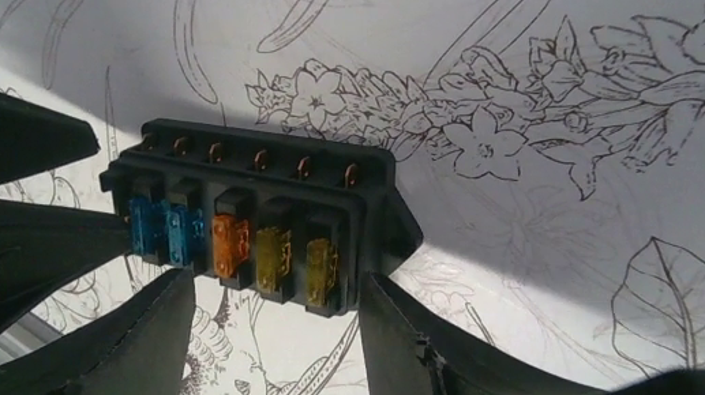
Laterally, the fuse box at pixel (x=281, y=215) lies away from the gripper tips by 0.5 centimeters right.
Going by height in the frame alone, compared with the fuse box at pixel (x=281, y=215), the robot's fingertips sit lower.
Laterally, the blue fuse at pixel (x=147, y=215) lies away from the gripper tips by 3.9 centimeters left.
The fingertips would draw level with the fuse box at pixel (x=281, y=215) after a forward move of 1.5 centimeters.
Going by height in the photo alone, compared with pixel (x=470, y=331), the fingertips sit higher.
